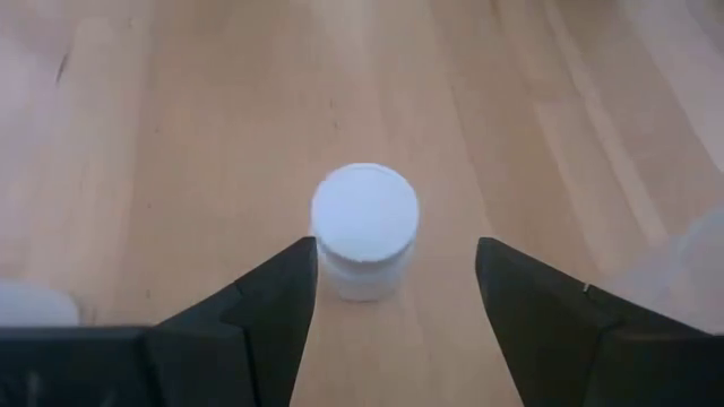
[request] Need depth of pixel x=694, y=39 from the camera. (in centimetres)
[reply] 25.0 cm
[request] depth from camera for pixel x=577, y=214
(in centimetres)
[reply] 19.7 cm
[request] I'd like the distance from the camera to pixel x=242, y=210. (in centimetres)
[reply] 19.4 cm
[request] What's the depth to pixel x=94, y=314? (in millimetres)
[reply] 171 mm
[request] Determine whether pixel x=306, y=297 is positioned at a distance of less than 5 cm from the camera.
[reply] nope
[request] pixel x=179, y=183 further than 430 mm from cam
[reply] nope
